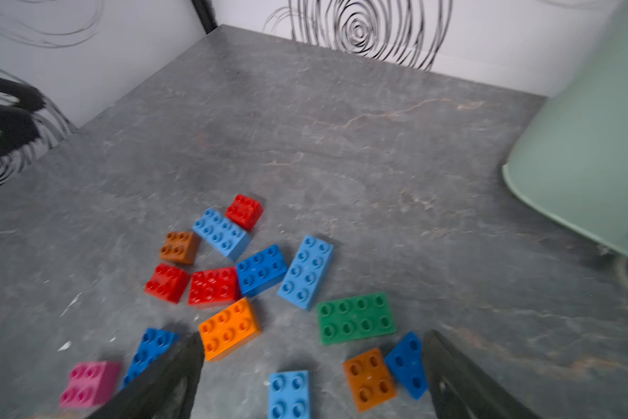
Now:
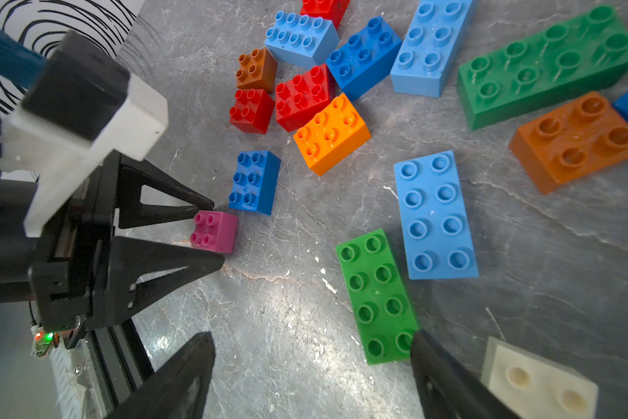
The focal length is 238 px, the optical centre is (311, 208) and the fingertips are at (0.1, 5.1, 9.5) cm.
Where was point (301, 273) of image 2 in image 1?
out of view
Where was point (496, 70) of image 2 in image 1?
[334, 316]
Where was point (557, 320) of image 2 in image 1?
out of view
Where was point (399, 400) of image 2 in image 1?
out of view
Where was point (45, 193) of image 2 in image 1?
out of view
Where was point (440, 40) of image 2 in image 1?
[308, 283]
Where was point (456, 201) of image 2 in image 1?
[304, 416]
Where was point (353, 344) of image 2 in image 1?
out of view
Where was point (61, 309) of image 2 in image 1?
out of view
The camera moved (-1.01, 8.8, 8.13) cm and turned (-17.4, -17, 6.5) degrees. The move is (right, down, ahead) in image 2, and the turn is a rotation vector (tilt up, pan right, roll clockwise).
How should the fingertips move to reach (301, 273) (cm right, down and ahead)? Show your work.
Match in image 1: out of view, so can't triangulate
Depth ≈ 17.9 cm
Right of the camera ≈ -0.7 cm
Down from the camera ≈ 4.6 cm
From the fingertips = (right, down, depth) − fingertips = (-0.7, 4.6, 17.9) − (0.1, 5.1, 9.5) = (-0.8, -0.5, 8.4) cm
Would the fingertips close on that exact spot? no
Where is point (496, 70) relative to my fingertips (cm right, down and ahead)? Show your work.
Match in image 1: (334, 316)
Lens distortion: small, but non-square pixels can throw off triangulation
Depth ≈ 13.0 cm
Right of the camera ≈ 10.1 cm
Down from the camera ≈ -7.0 cm
From the fingertips = (right, down, depth) − fingertips = (10.1, -7.0, 13.0) − (0.1, 5.1, 9.5) = (10.0, -12.1, 3.5) cm
Would the fingertips close on that exact spot? no
